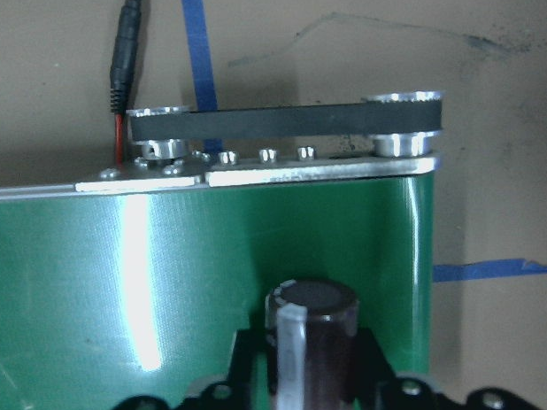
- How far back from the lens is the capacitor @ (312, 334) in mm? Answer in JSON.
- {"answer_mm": 130}
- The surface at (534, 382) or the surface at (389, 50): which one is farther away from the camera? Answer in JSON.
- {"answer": "surface at (534, 382)"}
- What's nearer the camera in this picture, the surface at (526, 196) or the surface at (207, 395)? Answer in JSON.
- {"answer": "surface at (207, 395)"}
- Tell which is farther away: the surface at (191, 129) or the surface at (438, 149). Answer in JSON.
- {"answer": "surface at (438, 149)"}
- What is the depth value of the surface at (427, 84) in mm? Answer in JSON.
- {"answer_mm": 198}
